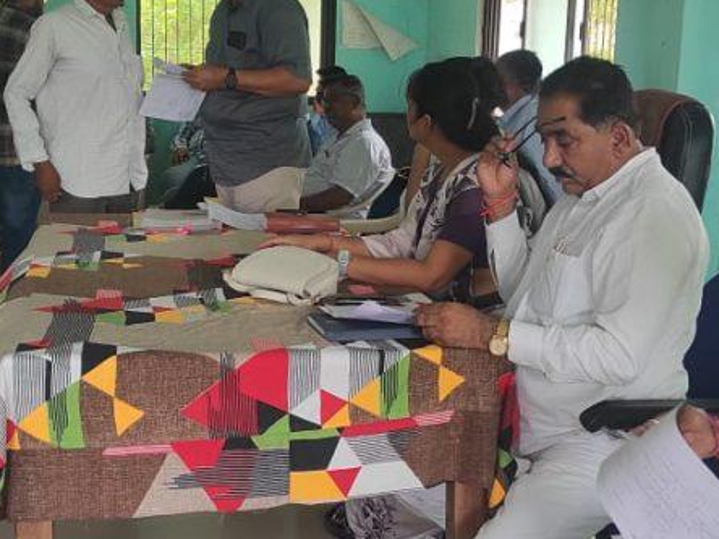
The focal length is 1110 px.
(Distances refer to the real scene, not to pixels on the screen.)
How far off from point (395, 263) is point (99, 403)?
2.52 feet

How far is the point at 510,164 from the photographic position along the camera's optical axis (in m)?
2.21

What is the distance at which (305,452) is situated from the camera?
1.86 metres

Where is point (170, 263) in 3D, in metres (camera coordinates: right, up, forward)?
(-0.42, 0.01, 2.44)

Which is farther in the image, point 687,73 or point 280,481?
point 687,73

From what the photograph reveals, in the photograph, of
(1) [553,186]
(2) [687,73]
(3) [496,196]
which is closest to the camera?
(3) [496,196]

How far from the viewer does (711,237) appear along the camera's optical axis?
177 inches

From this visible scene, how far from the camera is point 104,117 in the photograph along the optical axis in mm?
3627

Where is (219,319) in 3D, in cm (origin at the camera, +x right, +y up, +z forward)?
(-25, -9, 195)

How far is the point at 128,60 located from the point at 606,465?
2626 millimetres

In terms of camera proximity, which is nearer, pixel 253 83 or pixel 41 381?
pixel 41 381

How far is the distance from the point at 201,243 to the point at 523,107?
1.50m

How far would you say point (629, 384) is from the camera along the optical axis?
1912 mm

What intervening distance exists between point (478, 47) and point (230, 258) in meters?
4.62

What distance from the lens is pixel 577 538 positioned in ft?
6.18

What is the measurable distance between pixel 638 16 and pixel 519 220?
2950 millimetres

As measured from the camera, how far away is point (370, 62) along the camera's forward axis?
297 inches

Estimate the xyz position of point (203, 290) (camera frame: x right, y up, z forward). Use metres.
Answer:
(-0.31, -0.04, 2.19)

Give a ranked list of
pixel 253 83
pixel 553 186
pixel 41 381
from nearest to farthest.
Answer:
pixel 41 381
pixel 553 186
pixel 253 83

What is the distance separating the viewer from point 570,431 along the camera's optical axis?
6.41ft

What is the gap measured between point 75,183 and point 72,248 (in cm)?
116

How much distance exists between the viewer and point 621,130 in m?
1.96
